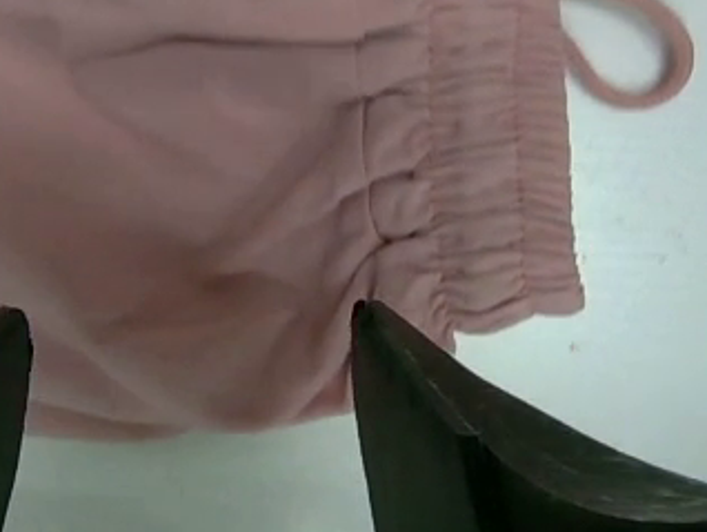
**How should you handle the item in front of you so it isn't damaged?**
Pinch it gently, without snagging or overstretching it.

**Does the surface at (563,406) sit beyond the 600 millimetres mark from the camera?**
No.

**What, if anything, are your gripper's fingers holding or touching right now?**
My fingers are open and don't seem to be gripping anything, though one is over or against the edge of the pink fabric.

**What's the distance from my viewpoint to the gathered waist at (483,70)? In mm, please. Number only.**
197

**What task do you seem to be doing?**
Probably handling or folding a garment.

**Which is nearer to us in this shot, the drawstring at (628,36) or the surface at (550,221)?**
surface at (550,221)

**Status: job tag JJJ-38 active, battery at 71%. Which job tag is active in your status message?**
The active job tag is JJJ-38.

